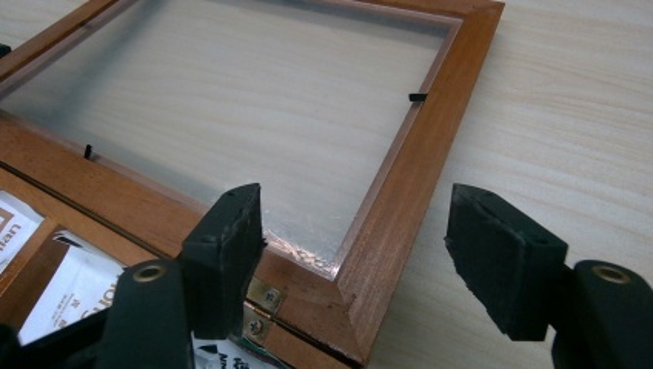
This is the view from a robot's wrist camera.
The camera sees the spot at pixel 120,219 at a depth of 12.8 cm.
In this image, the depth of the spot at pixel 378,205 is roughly 12.2 cm.
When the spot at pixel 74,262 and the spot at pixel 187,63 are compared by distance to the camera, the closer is the spot at pixel 74,262.
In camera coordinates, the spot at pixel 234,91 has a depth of 20.9 cm.
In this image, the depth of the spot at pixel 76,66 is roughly 24.6 cm.
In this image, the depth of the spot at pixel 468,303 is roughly 14.1 cm.
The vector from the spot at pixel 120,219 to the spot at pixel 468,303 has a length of 14.5 cm.
